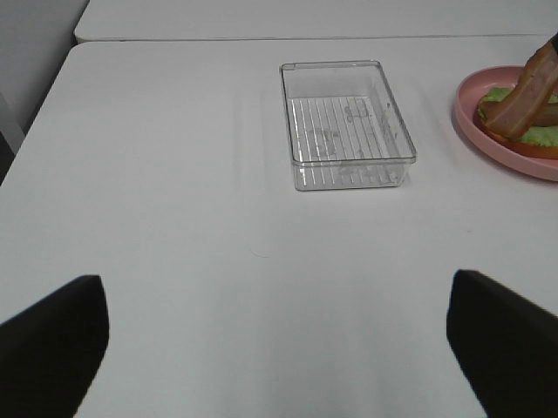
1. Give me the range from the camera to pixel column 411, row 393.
Somewhere near 33.7 cm.
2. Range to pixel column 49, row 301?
9.9 cm, roughly.
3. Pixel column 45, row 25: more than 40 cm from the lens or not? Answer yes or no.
yes
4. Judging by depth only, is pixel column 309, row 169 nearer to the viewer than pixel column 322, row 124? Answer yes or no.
yes
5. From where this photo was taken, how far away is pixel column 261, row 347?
It's about 35.9 cm away.
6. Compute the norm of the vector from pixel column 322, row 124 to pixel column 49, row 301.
48.8 cm
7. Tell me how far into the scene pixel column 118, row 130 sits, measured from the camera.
That's 54.5 cm.
